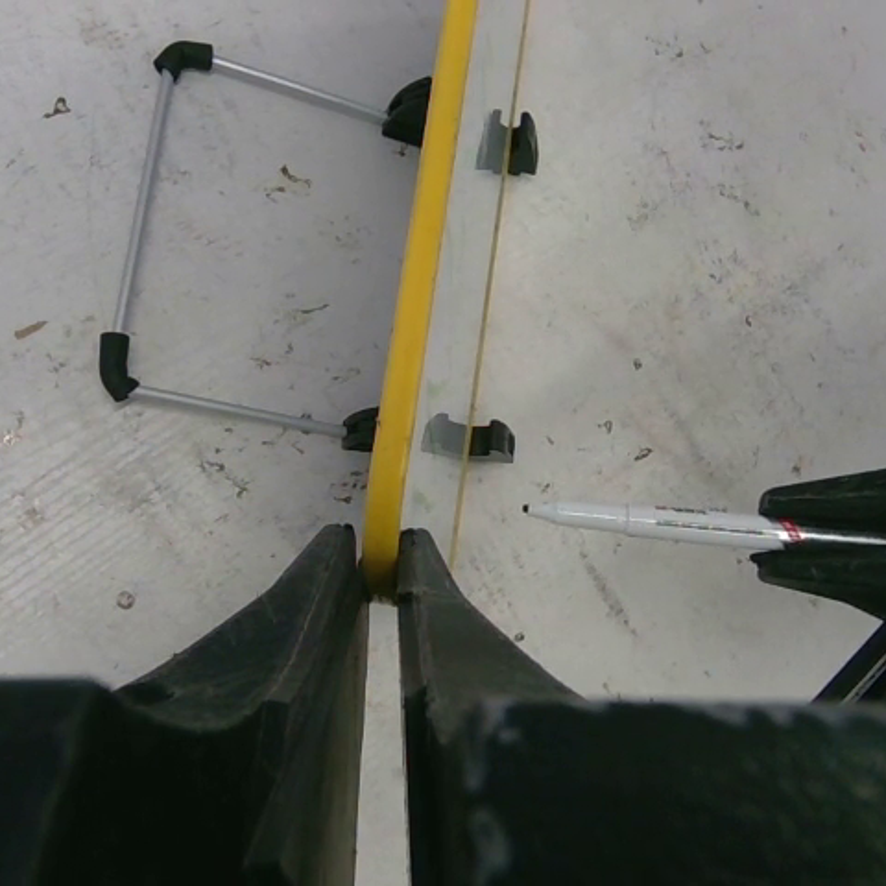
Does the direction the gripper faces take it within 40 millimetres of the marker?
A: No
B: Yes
A
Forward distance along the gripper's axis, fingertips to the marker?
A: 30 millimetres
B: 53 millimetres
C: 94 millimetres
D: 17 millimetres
B
